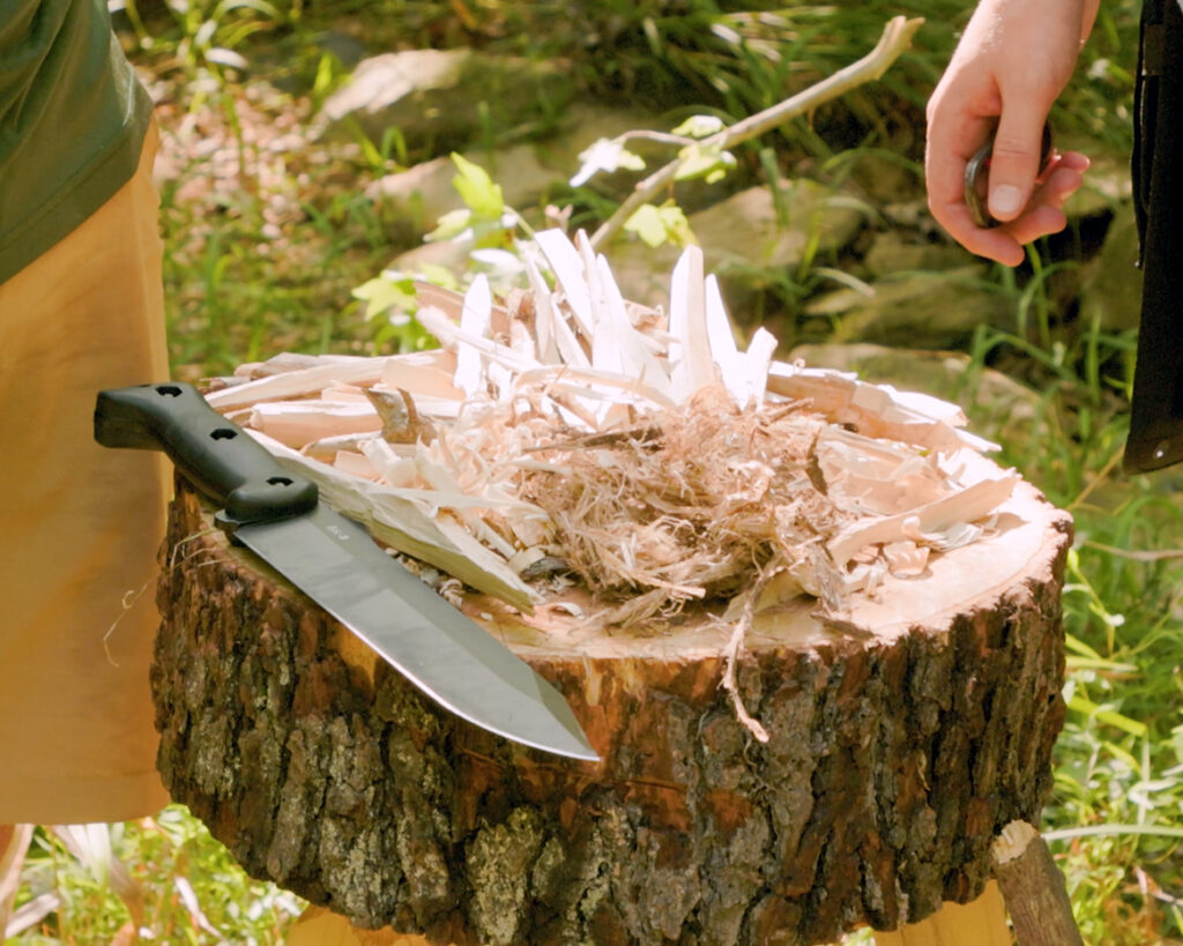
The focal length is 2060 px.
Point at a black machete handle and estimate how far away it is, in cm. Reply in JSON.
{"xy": [203, 449], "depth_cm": 109.5}
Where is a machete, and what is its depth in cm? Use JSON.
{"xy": [343, 566], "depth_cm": 103.4}
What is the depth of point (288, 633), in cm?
104.1
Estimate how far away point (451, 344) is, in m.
1.270
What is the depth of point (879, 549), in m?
1.100
